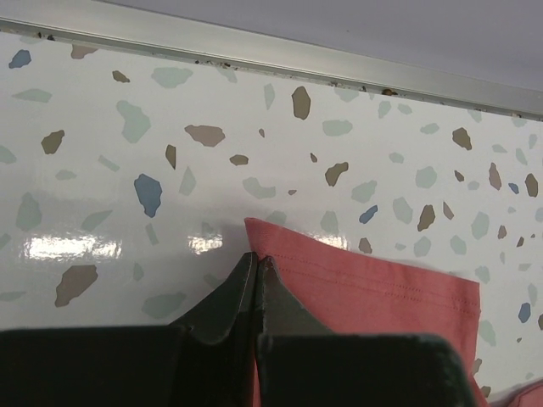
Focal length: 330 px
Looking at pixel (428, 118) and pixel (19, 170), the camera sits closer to pixel (19, 170).
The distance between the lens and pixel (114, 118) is 16.4 cm.
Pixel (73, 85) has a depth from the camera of 15.9 cm.
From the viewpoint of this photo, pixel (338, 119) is 20.6 cm away.
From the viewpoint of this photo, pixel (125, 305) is 15.9 cm away.
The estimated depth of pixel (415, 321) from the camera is 21.0 cm.
